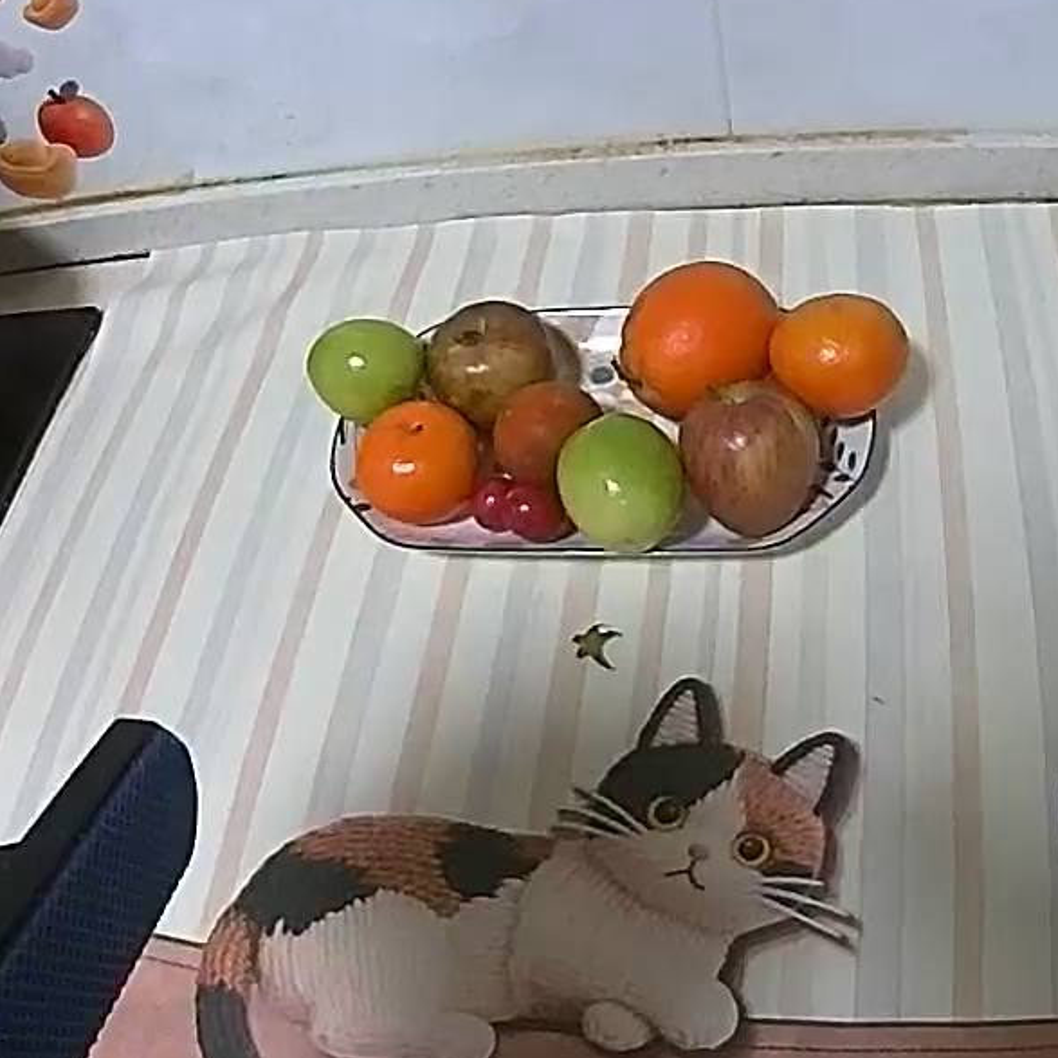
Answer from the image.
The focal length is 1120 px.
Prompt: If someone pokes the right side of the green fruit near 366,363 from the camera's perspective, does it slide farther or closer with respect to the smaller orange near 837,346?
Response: Farther

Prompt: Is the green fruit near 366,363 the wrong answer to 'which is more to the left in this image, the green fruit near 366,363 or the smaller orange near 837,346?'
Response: No

